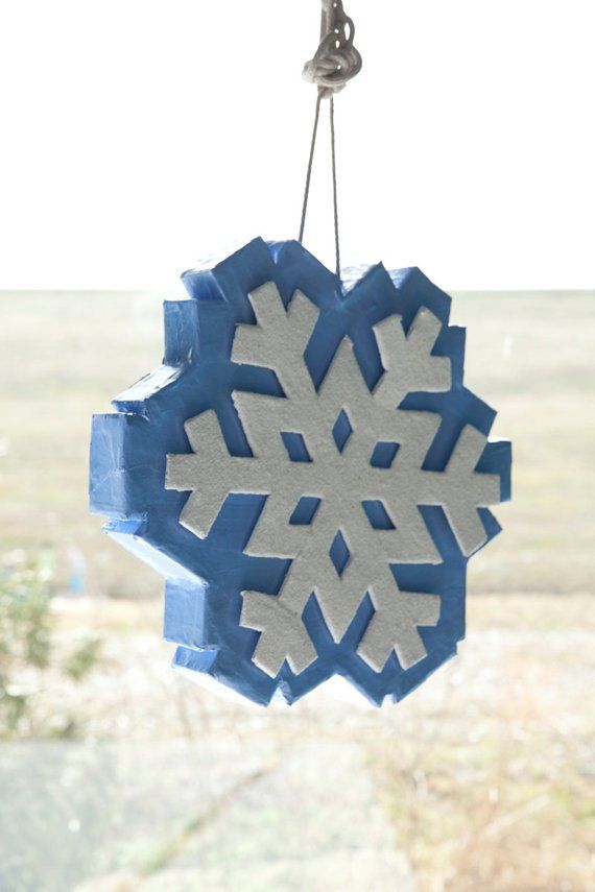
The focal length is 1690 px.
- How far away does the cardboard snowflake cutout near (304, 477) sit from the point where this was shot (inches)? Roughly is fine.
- It's about 56 inches away.
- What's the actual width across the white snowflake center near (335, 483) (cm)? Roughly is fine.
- roughly 32 centimetres
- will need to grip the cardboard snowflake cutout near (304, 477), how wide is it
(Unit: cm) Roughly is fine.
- It's about 37 centimetres across.
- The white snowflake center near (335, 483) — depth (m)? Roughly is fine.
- It's 1.45 metres away.
